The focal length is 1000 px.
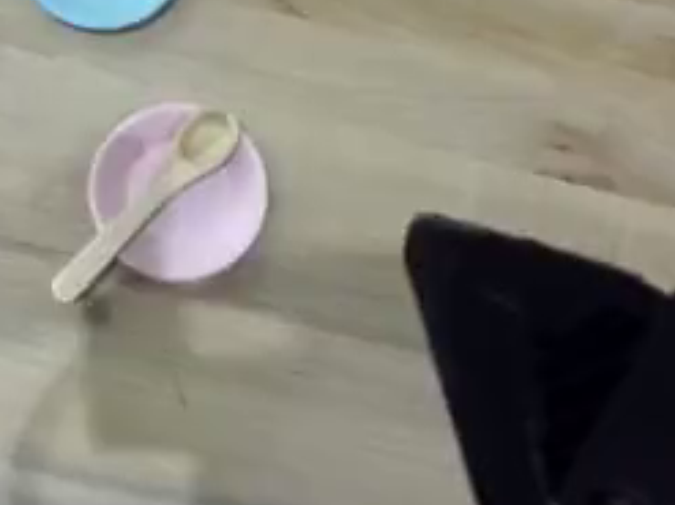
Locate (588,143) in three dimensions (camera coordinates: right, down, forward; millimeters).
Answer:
(112, -50, 475)

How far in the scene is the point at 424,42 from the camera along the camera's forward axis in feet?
1.524

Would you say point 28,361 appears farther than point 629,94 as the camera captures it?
No

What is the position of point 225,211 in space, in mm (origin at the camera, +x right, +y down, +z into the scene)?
(-49, -18, 436)

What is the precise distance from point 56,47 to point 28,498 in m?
0.200

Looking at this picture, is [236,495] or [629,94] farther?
[629,94]

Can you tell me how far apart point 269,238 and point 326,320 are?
0.145 feet

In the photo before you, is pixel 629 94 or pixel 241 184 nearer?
pixel 241 184

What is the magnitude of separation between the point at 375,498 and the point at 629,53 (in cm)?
23.2

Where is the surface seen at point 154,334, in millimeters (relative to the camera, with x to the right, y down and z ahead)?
(-81, 36, 439)

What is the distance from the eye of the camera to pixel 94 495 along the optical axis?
433 millimetres

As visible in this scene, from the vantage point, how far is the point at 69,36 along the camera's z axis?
0.437m

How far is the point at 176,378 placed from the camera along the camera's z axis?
1.445 feet

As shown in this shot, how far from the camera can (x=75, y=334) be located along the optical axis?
1.423 feet

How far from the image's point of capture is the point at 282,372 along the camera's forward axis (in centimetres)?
44.8

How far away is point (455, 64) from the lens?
1.530 ft

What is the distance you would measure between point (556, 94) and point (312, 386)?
0.567 ft

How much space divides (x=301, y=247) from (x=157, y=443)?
107 millimetres

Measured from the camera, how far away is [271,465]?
0.446 metres

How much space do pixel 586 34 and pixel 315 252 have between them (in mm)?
161

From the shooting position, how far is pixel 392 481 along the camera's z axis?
1.492ft
